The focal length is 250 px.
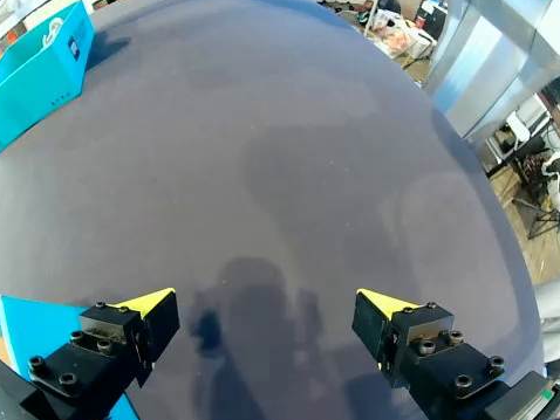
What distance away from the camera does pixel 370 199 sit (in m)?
0.299

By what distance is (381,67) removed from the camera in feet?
1.359

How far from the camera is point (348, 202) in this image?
294 millimetres

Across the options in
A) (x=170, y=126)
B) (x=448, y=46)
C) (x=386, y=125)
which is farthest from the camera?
(x=448, y=46)

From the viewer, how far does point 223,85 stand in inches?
13.90

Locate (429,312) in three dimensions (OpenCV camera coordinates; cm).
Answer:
(5.5, 3.8, 7.4)

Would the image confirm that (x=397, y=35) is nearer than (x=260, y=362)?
No

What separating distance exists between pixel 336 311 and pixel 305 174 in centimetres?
16.6

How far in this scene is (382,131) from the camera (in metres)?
0.345

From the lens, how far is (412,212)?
29.9 centimetres

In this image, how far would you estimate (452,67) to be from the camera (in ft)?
1.640

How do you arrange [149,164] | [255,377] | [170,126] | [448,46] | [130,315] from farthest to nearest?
1. [448,46]
2. [170,126]
3. [149,164]
4. [255,377]
5. [130,315]

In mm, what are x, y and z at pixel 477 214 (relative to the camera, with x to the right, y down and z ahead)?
(322, 12, 309)

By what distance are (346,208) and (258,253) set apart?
11.7cm

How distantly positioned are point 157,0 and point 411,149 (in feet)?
2.800

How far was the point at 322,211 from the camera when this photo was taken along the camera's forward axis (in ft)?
0.945

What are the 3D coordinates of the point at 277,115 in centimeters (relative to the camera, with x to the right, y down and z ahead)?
(-0.3, -13.5, 33.6)

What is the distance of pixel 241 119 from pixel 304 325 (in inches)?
10.80

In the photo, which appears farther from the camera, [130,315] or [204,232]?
[204,232]

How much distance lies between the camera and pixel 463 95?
1.707 ft

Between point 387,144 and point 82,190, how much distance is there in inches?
17.66

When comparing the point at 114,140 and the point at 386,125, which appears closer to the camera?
the point at 114,140

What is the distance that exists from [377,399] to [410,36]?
96.11 inches
